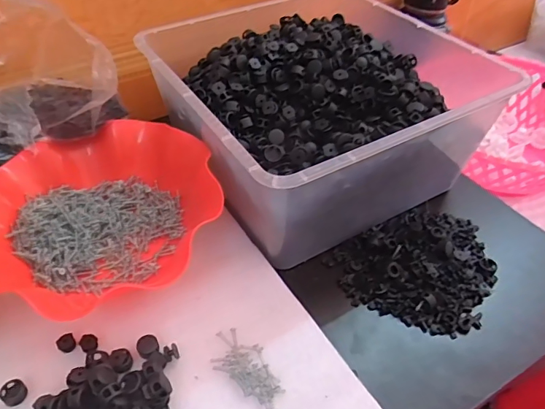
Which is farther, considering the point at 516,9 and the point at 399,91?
the point at 516,9

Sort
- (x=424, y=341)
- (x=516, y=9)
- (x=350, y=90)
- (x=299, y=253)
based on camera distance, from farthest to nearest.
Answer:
(x=516, y=9) > (x=350, y=90) > (x=299, y=253) > (x=424, y=341)

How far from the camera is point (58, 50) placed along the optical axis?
1.574 feet

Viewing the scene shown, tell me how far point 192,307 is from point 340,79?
0.907 feet

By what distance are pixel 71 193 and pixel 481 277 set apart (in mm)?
410

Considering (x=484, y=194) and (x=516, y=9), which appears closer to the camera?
(x=484, y=194)

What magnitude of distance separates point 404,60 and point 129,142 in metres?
0.33

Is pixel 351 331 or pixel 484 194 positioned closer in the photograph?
pixel 351 331

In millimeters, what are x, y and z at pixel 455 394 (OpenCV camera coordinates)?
(140, 146, 350)

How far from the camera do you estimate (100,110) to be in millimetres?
455

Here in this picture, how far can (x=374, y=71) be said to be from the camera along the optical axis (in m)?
0.49

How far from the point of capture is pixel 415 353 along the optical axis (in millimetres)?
377

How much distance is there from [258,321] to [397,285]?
0.13m

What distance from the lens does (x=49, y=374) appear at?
34.9cm

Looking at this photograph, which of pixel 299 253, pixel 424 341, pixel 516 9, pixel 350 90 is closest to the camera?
pixel 424 341

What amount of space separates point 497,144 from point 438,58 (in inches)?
7.56

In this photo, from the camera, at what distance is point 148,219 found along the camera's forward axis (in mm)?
452

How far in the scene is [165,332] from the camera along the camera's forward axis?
1.238 feet

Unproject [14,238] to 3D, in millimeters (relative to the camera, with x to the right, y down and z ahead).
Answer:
(-237, 31, 409)

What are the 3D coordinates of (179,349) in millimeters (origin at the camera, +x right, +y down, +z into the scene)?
(-76, 118, 367)

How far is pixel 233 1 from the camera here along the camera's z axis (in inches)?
23.24

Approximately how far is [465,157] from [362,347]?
0.23m

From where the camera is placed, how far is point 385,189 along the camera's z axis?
16.67 inches
